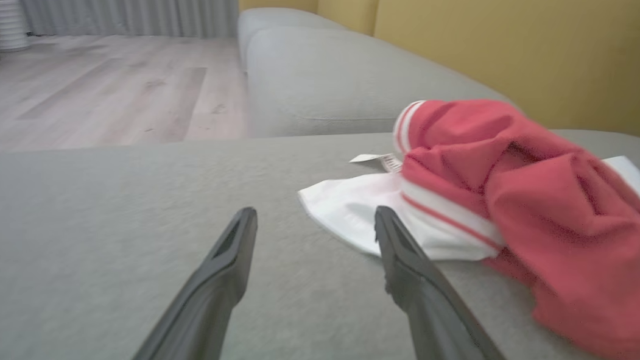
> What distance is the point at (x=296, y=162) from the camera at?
It's about 28.1 centimeters away.
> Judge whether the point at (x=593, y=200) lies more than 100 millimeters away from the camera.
Yes
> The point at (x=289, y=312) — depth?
14.8 centimeters or so.
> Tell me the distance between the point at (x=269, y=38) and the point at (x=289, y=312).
Just about 116.1 centimeters.
